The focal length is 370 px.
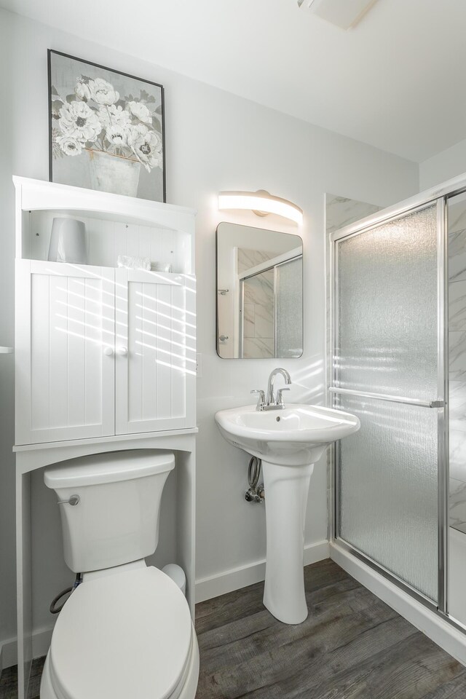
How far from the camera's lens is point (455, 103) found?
1.95 m

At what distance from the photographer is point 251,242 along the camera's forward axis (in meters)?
1.91

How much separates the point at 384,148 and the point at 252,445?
2.12 meters

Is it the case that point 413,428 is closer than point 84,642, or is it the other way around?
point 84,642

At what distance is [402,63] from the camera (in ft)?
5.54

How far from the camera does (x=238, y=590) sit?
1.86m

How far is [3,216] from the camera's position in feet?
4.61

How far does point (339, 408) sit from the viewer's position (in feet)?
7.07

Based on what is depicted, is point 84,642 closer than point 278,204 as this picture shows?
Yes

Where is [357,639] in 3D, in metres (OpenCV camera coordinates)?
(0.53, 1.23, 1.55)

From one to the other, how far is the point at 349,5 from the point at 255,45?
16.3 inches

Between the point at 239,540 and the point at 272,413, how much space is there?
698 mm

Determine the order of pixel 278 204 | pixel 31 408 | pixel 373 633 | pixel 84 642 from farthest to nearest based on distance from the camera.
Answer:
pixel 278 204 → pixel 373 633 → pixel 31 408 → pixel 84 642

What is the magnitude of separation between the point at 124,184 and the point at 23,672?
182 centimetres

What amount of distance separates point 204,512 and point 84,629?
846mm

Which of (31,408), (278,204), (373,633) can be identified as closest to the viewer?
(31,408)

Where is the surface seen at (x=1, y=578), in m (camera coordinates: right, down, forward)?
(-0.88, 0.87, 1.40)

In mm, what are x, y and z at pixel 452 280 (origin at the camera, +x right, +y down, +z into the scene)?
(988, -310, 1650)

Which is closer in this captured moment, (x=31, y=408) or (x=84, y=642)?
(x=84, y=642)

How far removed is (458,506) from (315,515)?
0.80 m

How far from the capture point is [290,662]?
1.44 metres

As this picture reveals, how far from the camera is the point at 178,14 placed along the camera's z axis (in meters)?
1.45

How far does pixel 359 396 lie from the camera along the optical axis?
6.59 ft
